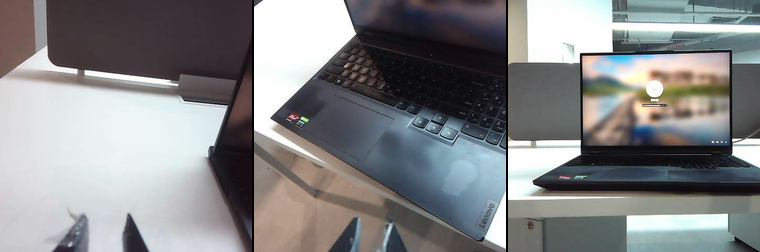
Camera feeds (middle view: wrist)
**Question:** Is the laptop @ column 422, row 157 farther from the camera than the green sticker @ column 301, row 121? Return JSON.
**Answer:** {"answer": false}

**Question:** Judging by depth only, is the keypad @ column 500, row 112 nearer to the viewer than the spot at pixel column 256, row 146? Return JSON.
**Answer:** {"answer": true}

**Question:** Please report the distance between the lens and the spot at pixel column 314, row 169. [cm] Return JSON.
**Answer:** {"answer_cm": 129.3}

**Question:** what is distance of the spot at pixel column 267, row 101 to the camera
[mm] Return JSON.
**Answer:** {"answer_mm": 466}

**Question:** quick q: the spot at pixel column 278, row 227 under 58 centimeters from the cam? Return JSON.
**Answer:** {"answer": false}

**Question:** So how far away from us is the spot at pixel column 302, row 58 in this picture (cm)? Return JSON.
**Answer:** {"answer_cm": 52.9}

